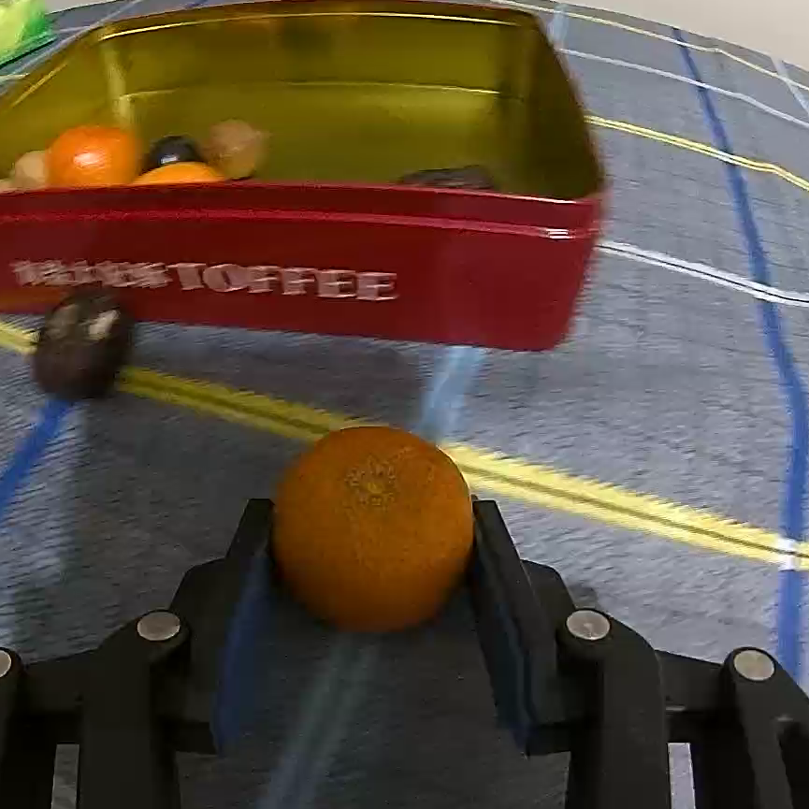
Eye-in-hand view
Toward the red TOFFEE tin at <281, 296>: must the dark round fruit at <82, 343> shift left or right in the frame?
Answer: Right.
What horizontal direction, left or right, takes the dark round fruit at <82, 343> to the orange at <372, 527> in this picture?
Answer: Right.
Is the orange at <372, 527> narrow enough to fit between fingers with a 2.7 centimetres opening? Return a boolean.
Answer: False
